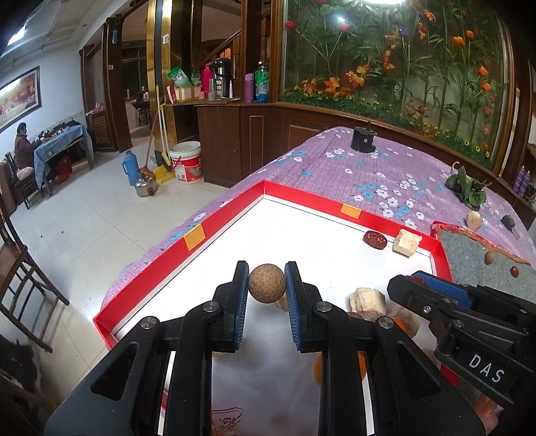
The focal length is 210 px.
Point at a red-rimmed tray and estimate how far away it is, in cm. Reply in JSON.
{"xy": [302, 196], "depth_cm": 26.8}
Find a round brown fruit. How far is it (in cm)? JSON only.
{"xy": [267, 283], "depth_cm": 10.9}
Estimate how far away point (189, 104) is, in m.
1.438
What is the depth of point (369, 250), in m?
0.213
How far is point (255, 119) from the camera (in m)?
1.377
